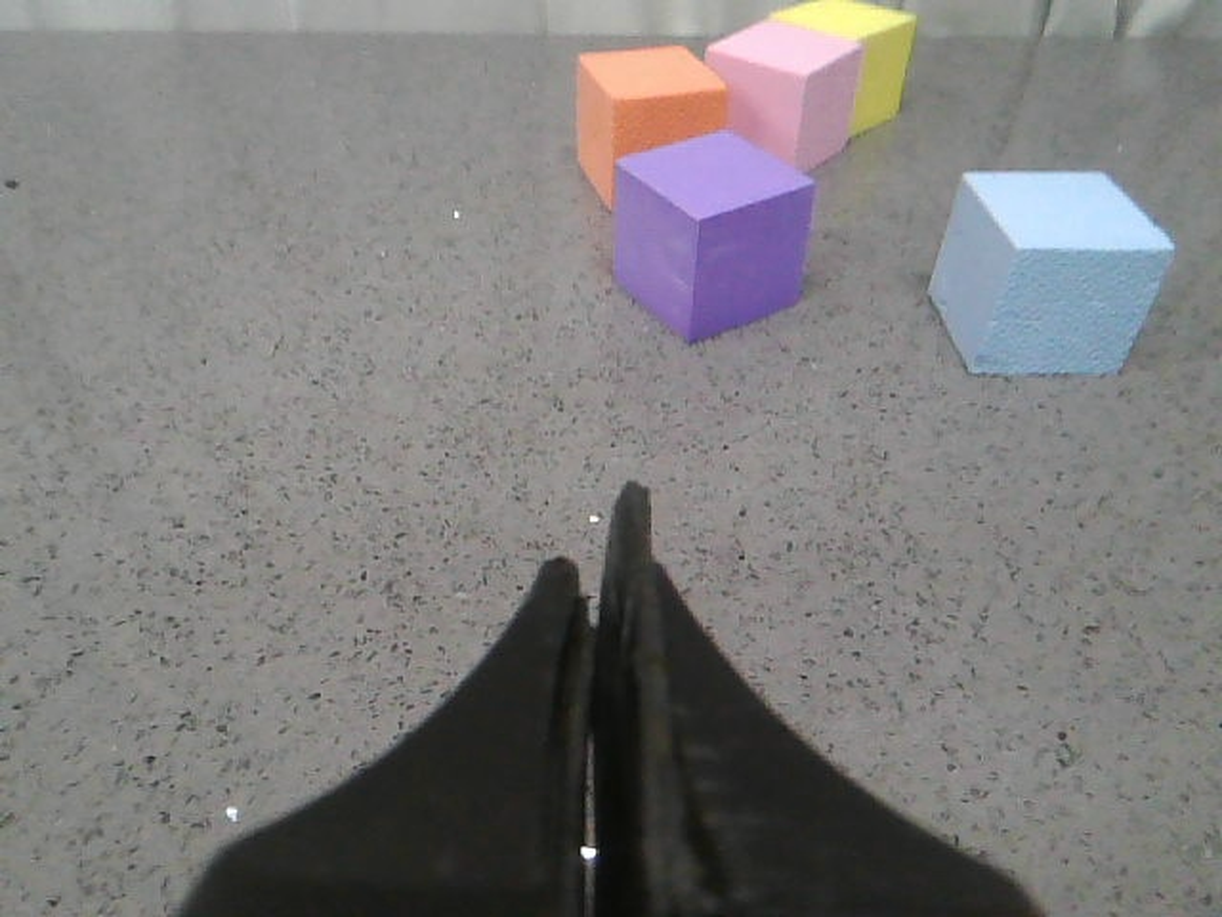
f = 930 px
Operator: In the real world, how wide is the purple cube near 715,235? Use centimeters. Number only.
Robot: 8.1
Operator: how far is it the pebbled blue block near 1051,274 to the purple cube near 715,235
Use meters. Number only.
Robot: 0.123
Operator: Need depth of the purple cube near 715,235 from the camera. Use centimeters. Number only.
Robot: 36.0
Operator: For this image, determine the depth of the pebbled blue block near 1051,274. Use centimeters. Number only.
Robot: 34.4
